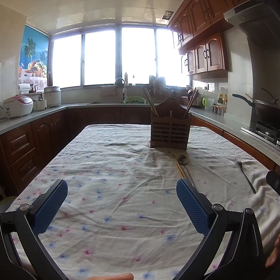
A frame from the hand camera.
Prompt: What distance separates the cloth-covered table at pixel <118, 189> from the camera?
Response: roughly 27 cm

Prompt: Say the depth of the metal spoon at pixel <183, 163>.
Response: roughly 38 cm

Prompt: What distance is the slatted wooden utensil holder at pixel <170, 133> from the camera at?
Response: roughly 47 cm

